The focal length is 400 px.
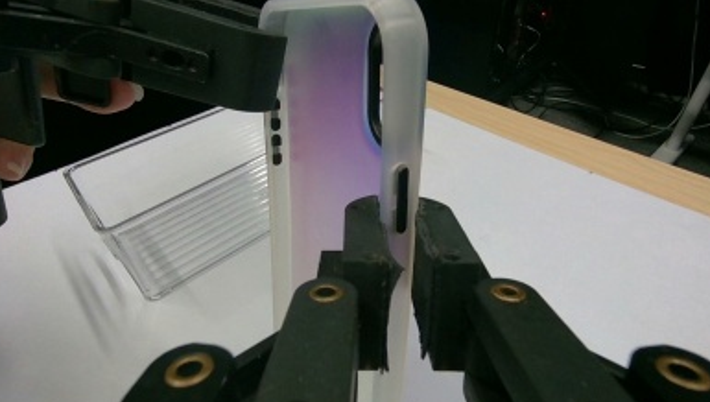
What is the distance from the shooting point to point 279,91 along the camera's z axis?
0.400 feet

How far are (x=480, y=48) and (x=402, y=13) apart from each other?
1653 millimetres

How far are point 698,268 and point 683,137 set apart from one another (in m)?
1.465

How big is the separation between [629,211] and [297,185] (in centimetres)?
32.1

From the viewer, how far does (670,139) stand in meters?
1.429

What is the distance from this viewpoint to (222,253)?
321 millimetres

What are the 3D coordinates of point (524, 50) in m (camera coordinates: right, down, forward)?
(0.786, -0.696, 1.844)

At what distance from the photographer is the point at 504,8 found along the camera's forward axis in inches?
59.66

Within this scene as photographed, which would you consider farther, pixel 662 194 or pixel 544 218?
pixel 662 194

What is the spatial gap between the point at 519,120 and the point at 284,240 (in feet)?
1.414

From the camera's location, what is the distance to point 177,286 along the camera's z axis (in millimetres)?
298

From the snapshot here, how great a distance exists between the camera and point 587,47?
1631 mm

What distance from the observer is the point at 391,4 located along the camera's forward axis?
7.5 centimetres

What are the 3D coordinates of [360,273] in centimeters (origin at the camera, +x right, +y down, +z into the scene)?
(0.1, 1.3, 7.2)

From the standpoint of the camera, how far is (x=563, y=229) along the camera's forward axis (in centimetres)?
32.1

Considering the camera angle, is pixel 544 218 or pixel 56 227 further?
pixel 56 227

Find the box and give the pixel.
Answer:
(174, 207)

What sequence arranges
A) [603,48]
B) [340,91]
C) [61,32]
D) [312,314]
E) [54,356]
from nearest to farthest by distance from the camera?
1. [312,314]
2. [340,91]
3. [61,32]
4. [54,356]
5. [603,48]
